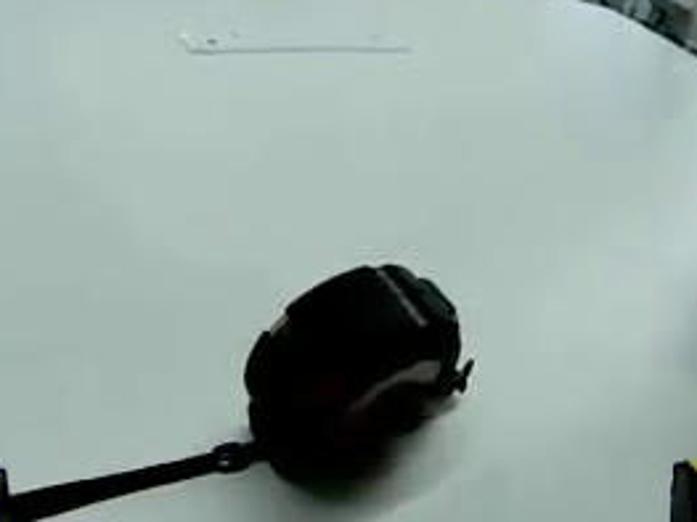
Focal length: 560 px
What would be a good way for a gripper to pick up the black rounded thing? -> Grasp its body across the sides.
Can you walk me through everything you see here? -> A dark, rounded object that looks like a tape measure sits on a pale surface, with a black strap attached to it. Farther back lies a thin, flat, whitish strip. Small dark parts poke in at the lower left and right edges, and something cluttered shows beyond the surface at the top right.
how far between point (139, 303) and the tape measure at (359, 369)
I need it in millimeters. -> 144
Point (655, 361) and point (59, 401): which of them is farther from the lens? -> point (655, 361)
Quick one: depth of point (192, 229) in millimeters? -> 334
camera to the tape measure at (359, 369) distance pls
I need it in millimeters. -> 191
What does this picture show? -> It shows a pale surface holding a dark, chunky object with a strap and, farther back, a slim whitish strip.
